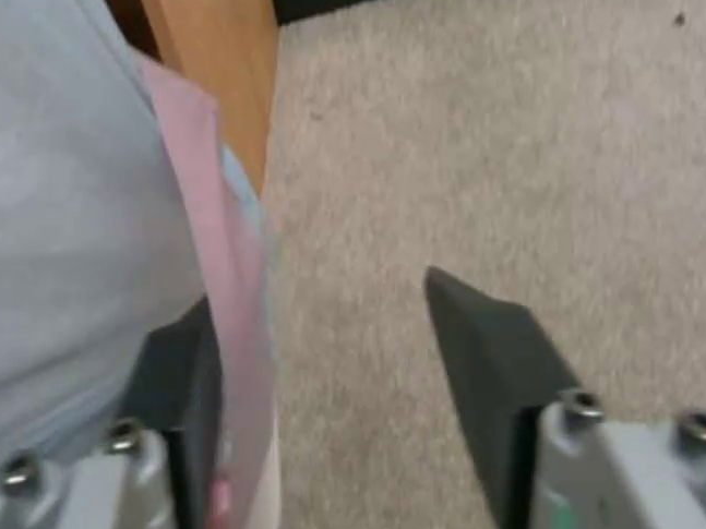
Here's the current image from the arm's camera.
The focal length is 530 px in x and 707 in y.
**Question:** Give me the range from the camera to the bench at <196, 11>. Give it in cm. Return JSON.
**Answer:** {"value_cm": 40.0}

**Question:** Give me the range from the camera to the spot at <504, 95>. Give it in cm. Return JSON.
**Answer:** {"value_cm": 54.4}

**Question:** Give me the range from the camera to the spot at <351, 388>. Give it in cm. Return JSON.
**Answer:** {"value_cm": 38.9}

**Question:** Give me the range from the camera to the spot at <476, 110>. Give it in cm. Return JSON.
**Answer:** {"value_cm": 53.6}

**Question:** Give me the range from the camera to the spot at <336, 527>. Give it in cm. Return JSON.
**Answer:** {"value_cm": 33.9}

**Question:** Give me the range from the camera to the spot at <673, 215>. Give it in cm. Return JSON.
**Answer:** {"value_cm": 43.6}

**Question:** Where along the depth axis is the spot at <277, 2>, counting from the camera (cm)? Return JSON.
**Answer:** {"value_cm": 68.2}

